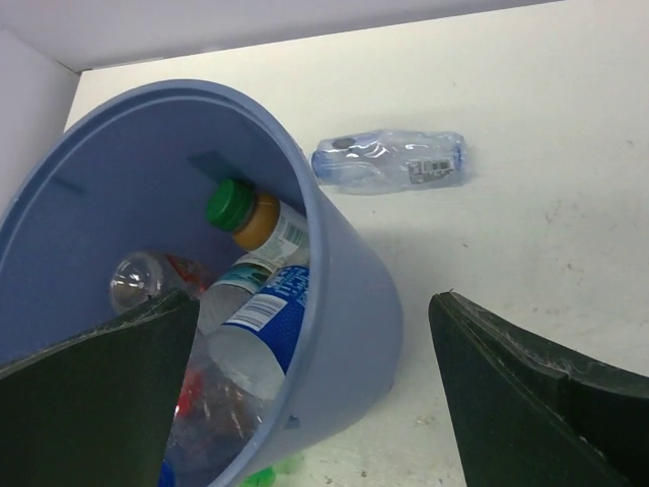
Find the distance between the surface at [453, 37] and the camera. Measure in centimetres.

50.3

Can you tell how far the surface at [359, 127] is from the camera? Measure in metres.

0.521

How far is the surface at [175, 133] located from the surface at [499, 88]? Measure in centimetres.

34.1

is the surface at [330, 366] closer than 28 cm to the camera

Yes

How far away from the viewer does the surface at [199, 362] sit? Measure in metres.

0.278

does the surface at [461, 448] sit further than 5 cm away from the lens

Yes

